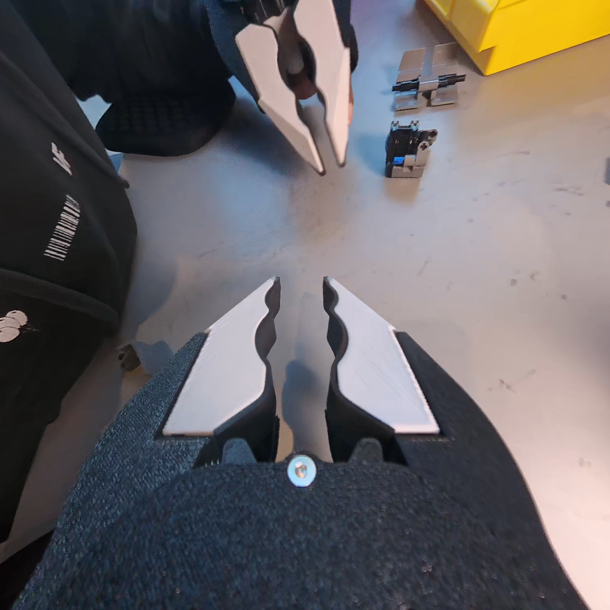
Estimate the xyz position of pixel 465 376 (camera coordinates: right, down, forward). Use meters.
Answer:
(0.098, 0.043, 0.155)

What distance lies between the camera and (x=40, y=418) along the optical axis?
0.641 ft

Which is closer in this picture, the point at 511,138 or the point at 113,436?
the point at 113,436

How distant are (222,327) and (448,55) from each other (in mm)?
324

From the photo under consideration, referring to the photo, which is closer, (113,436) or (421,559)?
(421,559)

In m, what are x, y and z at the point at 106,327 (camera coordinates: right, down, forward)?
(-0.166, 0.019, 0.214)

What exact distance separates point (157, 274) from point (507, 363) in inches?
11.02

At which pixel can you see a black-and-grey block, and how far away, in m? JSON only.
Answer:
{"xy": [407, 152], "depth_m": 0.201}

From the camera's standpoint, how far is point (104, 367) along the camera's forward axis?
0.213 metres

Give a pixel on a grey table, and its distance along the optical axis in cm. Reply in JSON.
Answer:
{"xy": [429, 264], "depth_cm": 18.6}

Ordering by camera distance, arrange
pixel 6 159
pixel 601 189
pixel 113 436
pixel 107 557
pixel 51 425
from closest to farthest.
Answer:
pixel 107 557
pixel 113 436
pixel 6 159
pixel 601 189
pixel 51 425

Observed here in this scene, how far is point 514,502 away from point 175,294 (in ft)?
0.782

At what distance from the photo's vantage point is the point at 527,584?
38 mm

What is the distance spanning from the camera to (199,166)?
0.283 m

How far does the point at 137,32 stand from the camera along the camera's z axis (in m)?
0.262

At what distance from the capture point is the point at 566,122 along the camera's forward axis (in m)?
0.204

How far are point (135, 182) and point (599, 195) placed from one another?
0.424 meters

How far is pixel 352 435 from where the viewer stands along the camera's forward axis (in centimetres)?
7.4

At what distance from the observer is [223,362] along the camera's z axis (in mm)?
81
